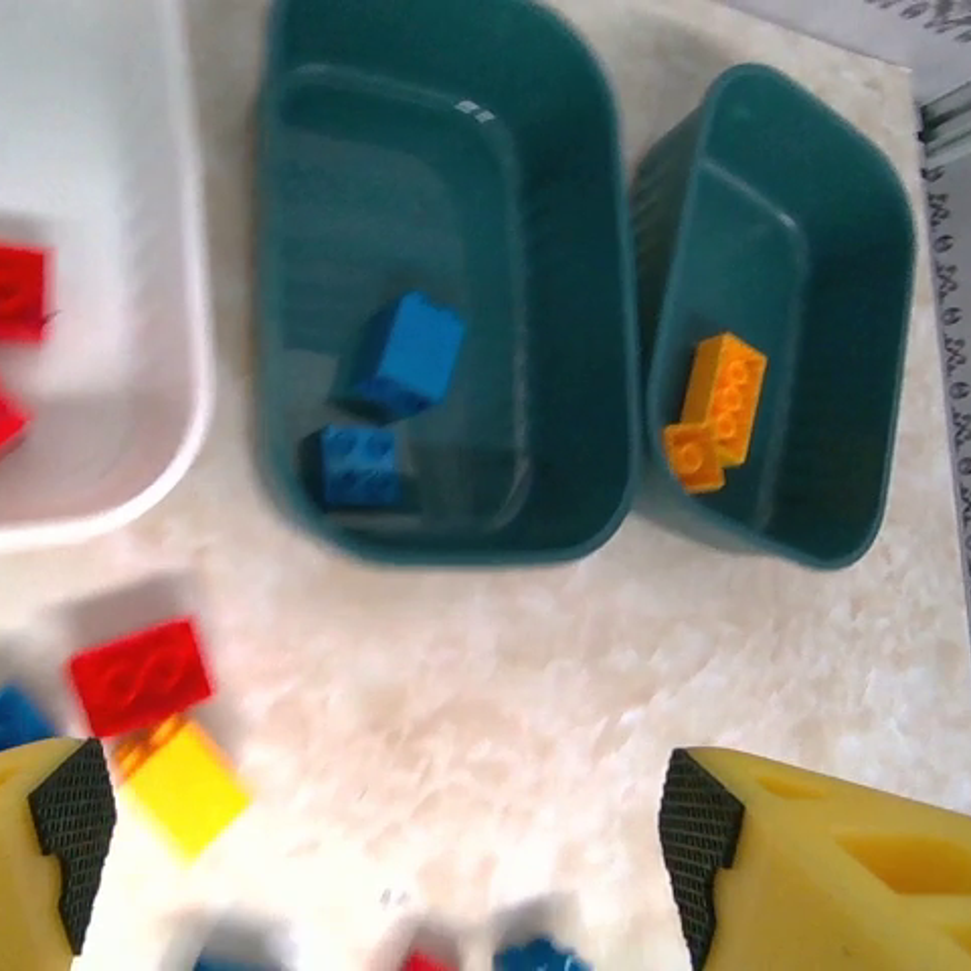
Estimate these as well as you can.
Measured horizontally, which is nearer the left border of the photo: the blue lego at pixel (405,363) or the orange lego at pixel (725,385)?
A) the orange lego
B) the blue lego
B
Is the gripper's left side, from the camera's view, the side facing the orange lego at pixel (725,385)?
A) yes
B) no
B
